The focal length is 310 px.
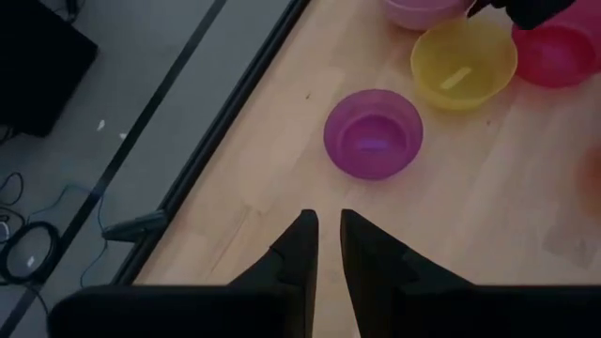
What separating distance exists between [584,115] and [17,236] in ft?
6.941

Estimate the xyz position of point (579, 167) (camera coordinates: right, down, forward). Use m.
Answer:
(0.316, -0.005, 0.343)

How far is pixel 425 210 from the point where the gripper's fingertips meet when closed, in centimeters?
29.9

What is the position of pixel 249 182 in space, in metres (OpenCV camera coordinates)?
(-0.078, 0.015, 0.443)

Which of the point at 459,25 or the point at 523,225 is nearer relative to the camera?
the point at 523,225

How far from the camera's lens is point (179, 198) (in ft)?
1.484

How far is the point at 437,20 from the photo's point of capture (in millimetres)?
385

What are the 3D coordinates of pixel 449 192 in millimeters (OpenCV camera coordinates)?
(180, 24, 371)

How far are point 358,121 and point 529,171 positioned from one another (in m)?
0.214

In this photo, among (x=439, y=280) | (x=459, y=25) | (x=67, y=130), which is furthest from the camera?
(x=67, y=130)

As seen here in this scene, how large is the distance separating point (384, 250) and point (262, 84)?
1.480ft

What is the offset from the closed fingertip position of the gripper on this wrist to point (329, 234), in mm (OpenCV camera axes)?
(24, 61, 284)

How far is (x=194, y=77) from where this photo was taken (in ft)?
4.935

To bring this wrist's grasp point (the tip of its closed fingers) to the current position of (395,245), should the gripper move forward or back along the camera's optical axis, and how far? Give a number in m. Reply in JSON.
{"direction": "back", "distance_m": 0.032}

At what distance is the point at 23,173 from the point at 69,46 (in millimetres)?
723

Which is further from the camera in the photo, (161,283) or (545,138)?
(161,283)

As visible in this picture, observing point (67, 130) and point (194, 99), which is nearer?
point (194, 99)

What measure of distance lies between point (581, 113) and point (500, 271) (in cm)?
21.5

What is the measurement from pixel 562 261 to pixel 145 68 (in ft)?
5.991

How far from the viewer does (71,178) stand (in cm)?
151.6

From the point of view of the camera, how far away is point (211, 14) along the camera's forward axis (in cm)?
159.2

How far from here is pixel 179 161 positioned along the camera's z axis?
138.0cm

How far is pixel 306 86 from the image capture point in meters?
0.465

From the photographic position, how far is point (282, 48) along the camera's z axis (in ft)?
1.632

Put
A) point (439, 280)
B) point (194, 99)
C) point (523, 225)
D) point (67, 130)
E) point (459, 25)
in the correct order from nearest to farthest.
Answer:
point (439, 280) < point (523, 225) < point (459, 25) < point (194, 99) < point (67, 130)

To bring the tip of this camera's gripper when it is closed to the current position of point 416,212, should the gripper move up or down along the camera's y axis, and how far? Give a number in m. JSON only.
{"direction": "down", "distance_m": 0.031}

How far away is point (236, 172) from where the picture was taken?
1.488 ft
